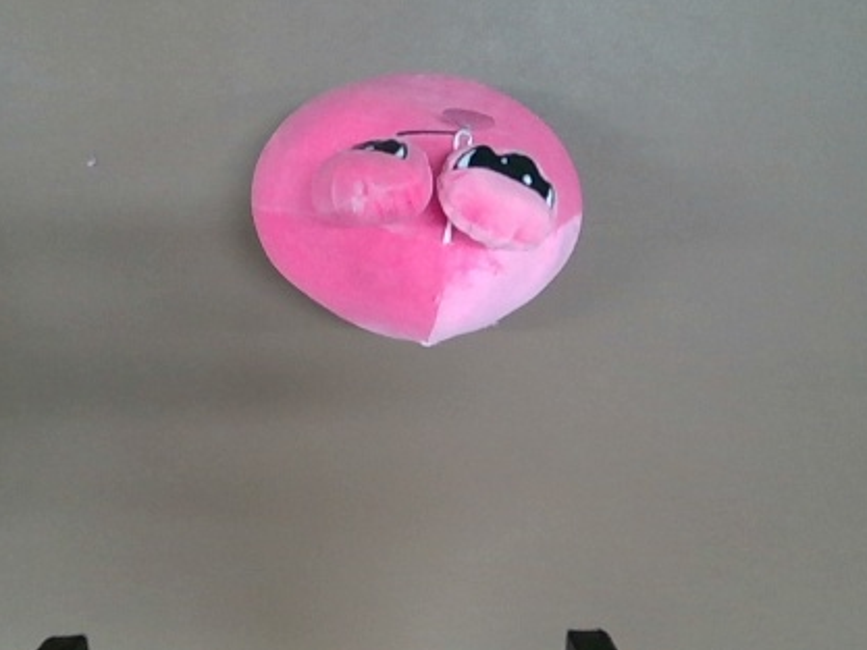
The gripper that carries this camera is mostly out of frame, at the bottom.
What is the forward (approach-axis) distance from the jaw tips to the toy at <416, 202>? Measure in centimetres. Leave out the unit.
20.2
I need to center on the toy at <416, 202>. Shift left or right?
right
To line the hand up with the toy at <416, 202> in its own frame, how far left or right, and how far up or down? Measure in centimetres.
right 2.7 and up 10.3
